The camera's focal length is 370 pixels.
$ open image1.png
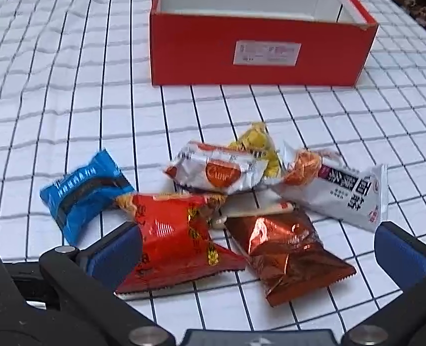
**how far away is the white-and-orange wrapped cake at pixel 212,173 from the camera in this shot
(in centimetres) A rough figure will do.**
About 33 cm.

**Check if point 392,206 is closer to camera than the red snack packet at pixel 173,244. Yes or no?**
No.

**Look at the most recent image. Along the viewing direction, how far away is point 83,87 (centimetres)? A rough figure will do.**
About 45 cm.

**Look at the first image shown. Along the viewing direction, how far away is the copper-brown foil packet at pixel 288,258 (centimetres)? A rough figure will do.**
About 27 cm.

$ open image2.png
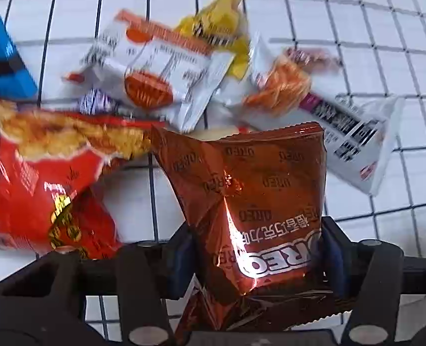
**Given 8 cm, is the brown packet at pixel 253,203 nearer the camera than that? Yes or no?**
No.

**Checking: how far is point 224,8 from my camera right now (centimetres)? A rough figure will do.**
About 22 cm.

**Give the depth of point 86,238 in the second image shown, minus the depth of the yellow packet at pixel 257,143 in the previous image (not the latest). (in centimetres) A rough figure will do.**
-19 cm.

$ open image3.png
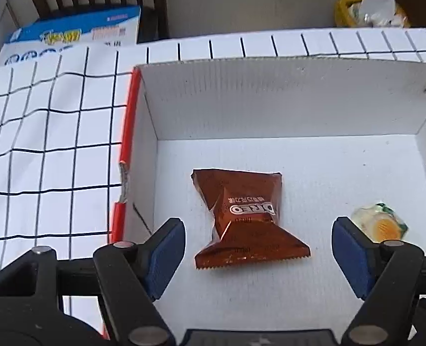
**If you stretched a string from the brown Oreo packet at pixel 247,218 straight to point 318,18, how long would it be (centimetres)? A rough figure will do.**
About 117 cm.

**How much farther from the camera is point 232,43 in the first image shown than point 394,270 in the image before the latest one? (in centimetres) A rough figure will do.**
33 cm.

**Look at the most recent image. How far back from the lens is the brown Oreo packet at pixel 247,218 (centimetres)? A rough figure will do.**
About 27 cm.

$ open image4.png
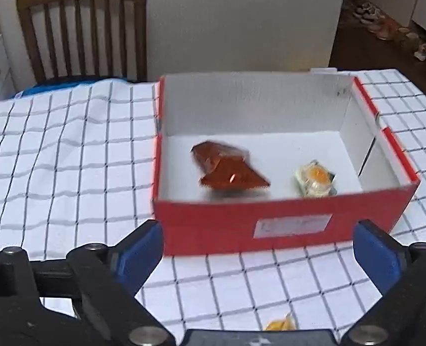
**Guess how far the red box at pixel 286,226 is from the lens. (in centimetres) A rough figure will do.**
About 38 cm.

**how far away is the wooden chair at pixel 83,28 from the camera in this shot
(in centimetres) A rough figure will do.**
About 112 cm.

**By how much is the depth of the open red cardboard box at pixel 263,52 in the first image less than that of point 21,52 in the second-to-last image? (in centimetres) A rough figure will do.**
43 cm.

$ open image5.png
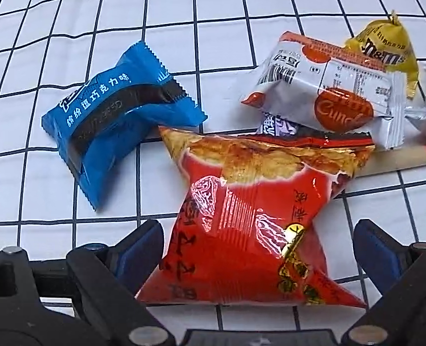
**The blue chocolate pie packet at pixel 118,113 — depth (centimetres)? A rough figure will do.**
About 18 cm.

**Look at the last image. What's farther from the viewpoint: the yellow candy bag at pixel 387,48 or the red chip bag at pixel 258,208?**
The yellow candy bag.

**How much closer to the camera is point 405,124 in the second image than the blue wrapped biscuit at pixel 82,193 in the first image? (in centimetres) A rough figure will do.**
4 cm.

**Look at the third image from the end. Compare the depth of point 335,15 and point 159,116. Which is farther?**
Point 335,15.

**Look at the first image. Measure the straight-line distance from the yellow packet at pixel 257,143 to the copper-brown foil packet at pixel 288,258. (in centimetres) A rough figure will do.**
About 14 cm.

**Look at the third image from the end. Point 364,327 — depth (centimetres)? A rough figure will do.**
About 6 cm.

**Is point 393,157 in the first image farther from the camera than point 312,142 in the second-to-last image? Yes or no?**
No.

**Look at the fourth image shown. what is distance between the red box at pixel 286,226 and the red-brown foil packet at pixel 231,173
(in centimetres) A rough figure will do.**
About 10 cm.

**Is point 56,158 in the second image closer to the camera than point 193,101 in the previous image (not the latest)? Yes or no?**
Yes.

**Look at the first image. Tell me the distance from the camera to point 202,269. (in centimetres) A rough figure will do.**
About 28 cm.

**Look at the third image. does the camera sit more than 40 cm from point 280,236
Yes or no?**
No.

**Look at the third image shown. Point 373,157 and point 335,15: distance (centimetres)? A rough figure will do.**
About 103 cm.

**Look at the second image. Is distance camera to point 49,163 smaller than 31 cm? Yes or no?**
Yes.

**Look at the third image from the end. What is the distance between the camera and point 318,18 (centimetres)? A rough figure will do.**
About 122 cm.

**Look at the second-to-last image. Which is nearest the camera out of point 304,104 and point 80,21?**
Point 304,104.

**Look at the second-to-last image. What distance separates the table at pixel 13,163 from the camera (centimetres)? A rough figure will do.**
About 50 cm.

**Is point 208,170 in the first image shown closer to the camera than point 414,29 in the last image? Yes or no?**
No.

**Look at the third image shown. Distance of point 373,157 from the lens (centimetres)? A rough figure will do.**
About 35 cm.

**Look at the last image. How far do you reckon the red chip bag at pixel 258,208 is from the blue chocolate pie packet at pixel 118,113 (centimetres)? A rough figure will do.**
About 9 cm.

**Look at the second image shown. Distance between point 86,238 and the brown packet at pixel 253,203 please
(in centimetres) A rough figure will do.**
About 9 cm.

